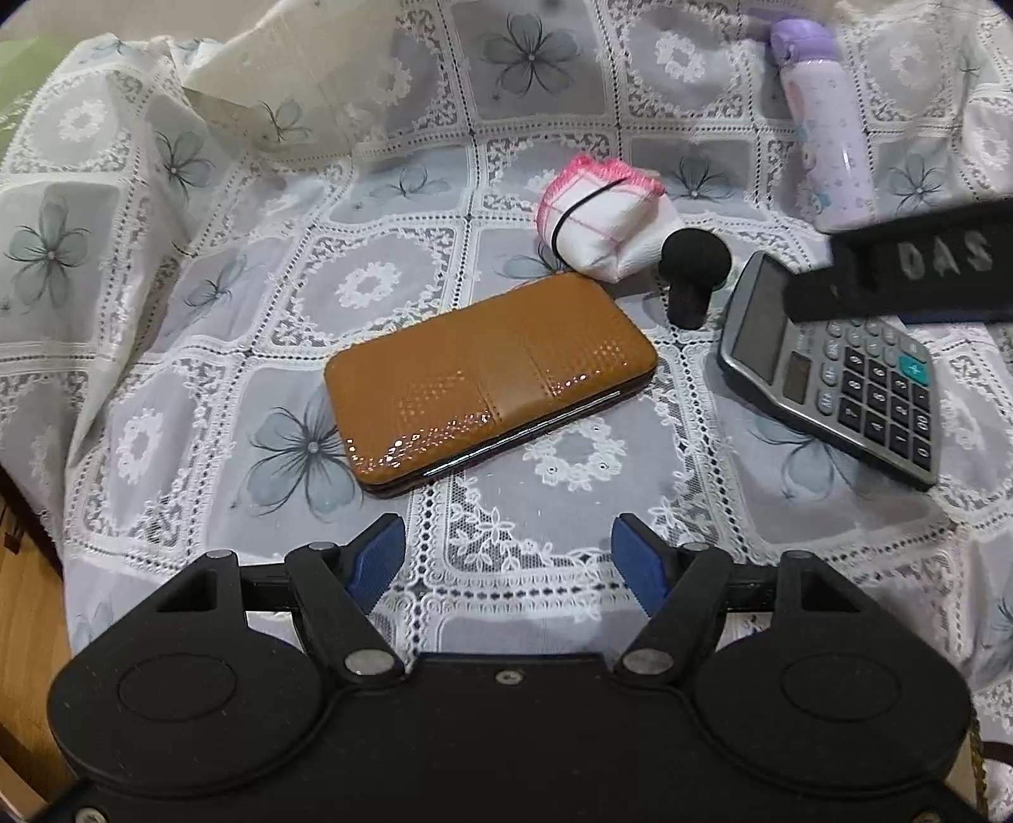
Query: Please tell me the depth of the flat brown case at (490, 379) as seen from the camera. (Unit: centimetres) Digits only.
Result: 21.0
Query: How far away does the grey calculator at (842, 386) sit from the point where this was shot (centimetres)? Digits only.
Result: 20.1
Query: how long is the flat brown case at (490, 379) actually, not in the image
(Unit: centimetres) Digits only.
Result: 14.9
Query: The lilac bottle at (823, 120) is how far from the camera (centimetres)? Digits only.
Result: 25.9
